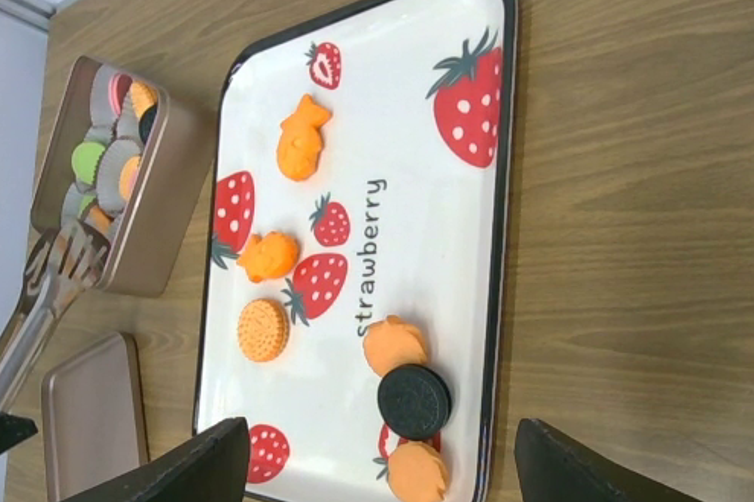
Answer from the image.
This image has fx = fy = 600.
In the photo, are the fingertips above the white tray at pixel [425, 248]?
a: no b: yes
a
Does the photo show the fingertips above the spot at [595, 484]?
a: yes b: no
a
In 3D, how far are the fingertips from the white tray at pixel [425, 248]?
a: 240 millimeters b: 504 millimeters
a
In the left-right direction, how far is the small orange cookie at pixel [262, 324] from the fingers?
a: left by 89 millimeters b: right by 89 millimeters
a
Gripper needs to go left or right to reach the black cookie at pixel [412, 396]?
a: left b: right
b
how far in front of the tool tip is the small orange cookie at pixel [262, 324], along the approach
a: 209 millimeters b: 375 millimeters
a
